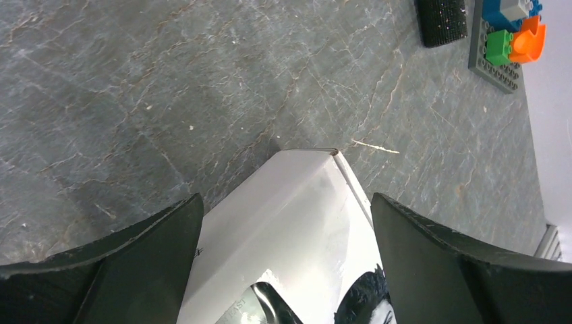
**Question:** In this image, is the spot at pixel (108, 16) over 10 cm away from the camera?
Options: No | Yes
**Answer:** Yes

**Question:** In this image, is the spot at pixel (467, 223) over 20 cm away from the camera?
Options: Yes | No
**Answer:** Yes

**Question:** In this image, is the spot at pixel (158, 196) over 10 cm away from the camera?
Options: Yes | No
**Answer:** Yes

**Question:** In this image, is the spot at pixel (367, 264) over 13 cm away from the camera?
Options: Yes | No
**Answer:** Yes

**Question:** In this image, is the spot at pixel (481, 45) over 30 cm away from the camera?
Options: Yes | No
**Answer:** Yes

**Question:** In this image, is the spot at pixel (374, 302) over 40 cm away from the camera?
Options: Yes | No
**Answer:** No

